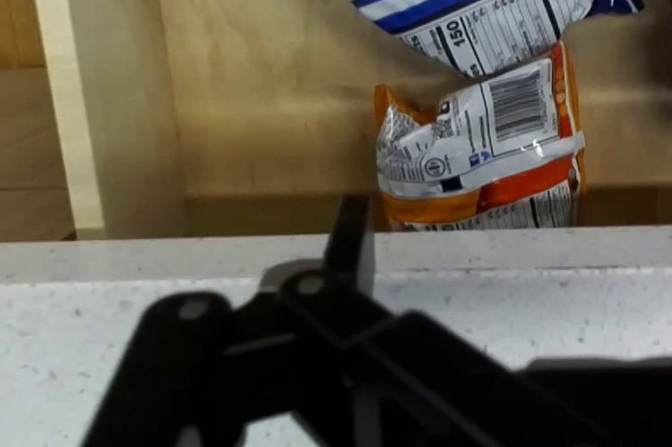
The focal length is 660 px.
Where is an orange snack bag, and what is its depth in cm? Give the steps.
Location: (478, 159)
Opposite edges: (378, 166), (581, 131)
Span in pixels = sqrt((581 - 378)**2 + (166 - 131)**2) = 206 px
Actual span ~ 10.0 cm
Depth = focal length * actual span / span in pixels = 660 * 10.0 / 206 = 32.0 cm
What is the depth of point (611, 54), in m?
0.349
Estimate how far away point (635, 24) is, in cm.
34.5
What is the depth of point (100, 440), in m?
0.079
